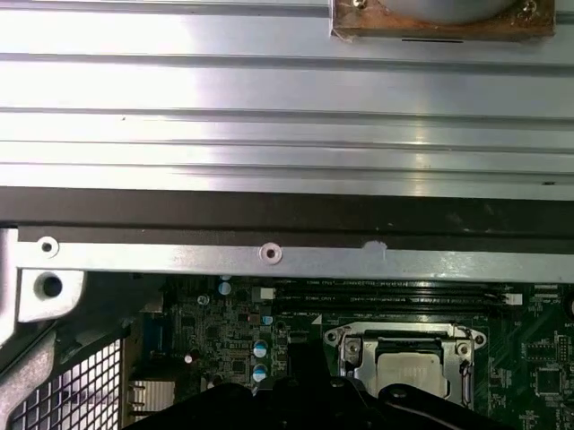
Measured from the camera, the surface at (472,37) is 25 centimetres away.
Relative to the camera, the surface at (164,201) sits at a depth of 8 centimetres.
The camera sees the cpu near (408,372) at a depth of 22 centimetres.
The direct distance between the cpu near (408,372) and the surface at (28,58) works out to 34 centimetres.
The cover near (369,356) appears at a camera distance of 22 centimetres.
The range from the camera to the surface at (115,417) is 18 centimetres.
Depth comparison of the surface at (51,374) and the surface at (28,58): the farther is the surface at (28,58).
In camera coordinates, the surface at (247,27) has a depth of 26 centimetres.
